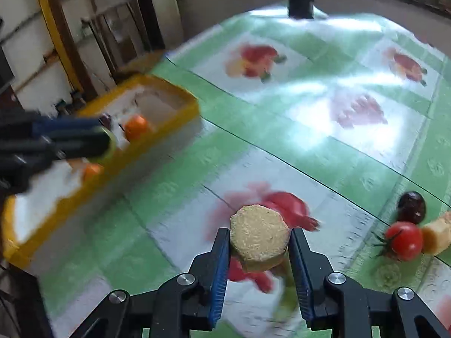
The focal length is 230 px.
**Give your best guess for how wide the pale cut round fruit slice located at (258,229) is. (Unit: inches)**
1.2 in

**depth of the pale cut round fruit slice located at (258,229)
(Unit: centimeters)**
11.4 cm

